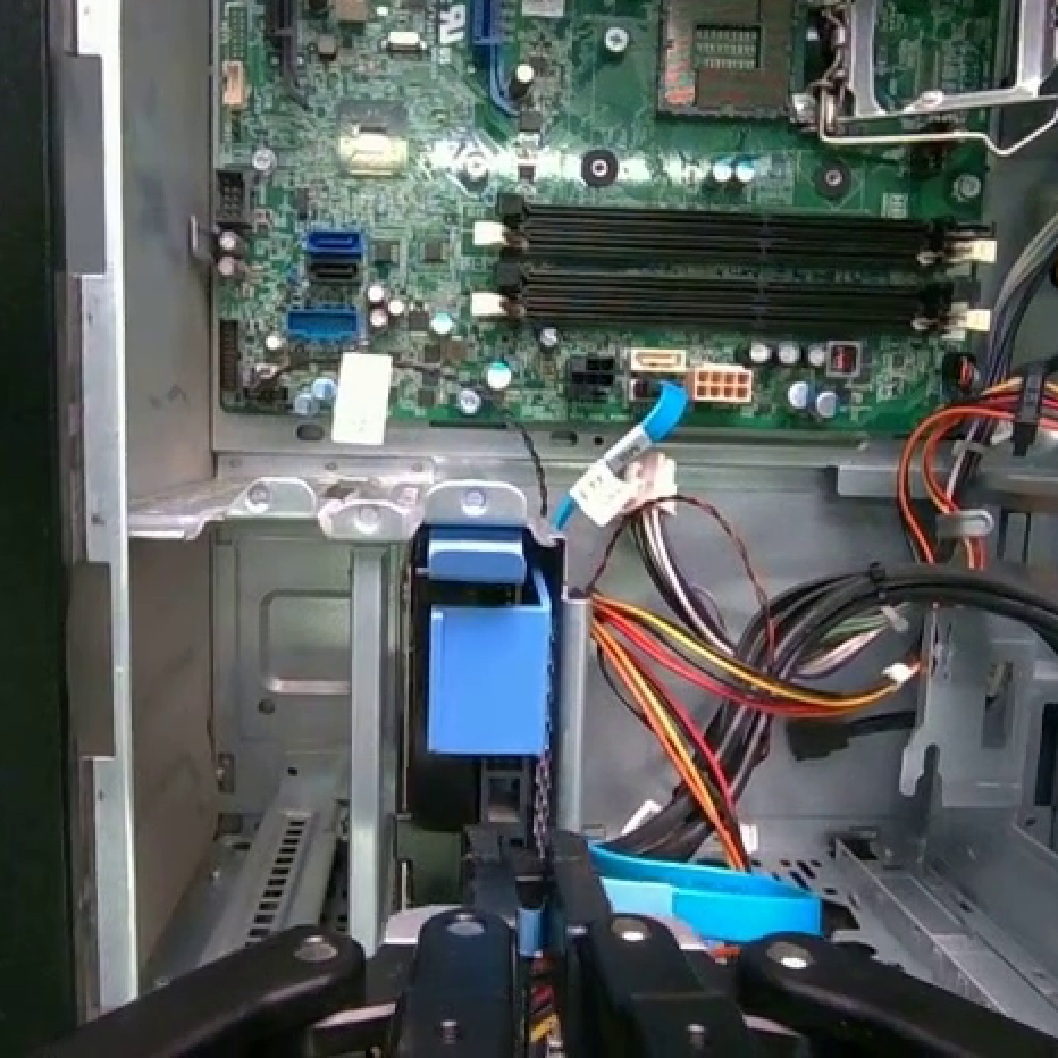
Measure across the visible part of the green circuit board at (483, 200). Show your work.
Physical span ~ 24.5 cm
Endpoints: (216, 200), (981, 200)
Span in pixels = 981 - 216 = 765 px
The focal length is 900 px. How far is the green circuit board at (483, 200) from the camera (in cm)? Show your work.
Distance = focal length * physical span / span in pixels = 900 * 24.5 / 765 = 28.8 cm
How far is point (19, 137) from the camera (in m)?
0.13
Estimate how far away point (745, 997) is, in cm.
10.1
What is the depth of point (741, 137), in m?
0.29
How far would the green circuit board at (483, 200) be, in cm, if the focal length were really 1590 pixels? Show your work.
Distance = focal length * physical span / span in pixels = 1590 * 24.5 / 765 = 50.9 cm
